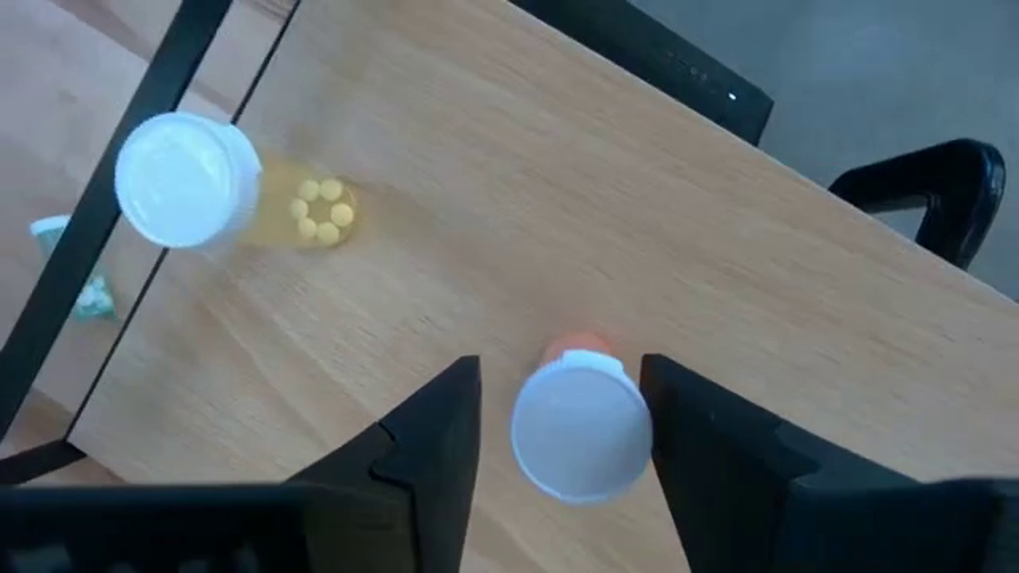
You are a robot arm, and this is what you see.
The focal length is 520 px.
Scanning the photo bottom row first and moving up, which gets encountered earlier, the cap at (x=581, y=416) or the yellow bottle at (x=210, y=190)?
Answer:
the cap
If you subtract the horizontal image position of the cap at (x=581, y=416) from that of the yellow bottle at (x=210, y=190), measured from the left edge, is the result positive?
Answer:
no
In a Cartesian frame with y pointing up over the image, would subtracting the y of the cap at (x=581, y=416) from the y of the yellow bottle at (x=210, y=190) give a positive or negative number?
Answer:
positive
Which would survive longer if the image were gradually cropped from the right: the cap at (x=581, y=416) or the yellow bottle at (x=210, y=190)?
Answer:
the yellow bottle
